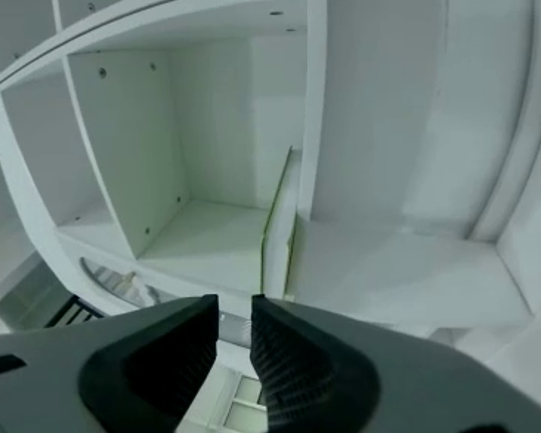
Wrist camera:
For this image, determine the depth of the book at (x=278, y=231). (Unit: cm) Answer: Roughly 23.1 cm.
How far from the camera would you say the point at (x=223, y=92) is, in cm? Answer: Roughly 39.0 cm.
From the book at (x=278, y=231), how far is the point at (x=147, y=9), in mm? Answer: Roughly 258 mm.
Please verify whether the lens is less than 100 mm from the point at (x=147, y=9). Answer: No.
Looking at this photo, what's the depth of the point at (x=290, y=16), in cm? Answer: Roughly 18.5 cm.
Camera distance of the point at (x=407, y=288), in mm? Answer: Roughly 375 mm.
